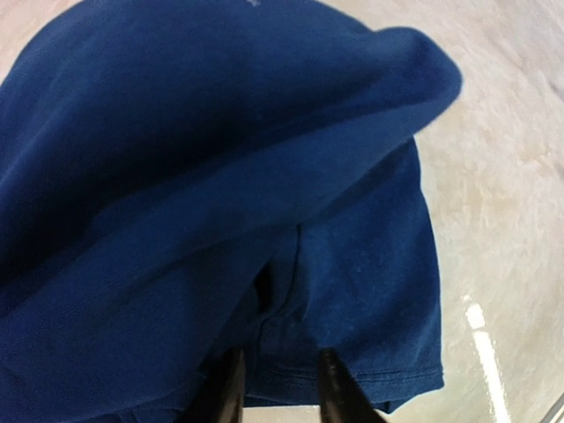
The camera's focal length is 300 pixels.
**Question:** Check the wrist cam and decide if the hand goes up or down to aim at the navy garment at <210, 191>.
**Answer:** up

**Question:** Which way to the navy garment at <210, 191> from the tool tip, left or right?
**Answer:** left

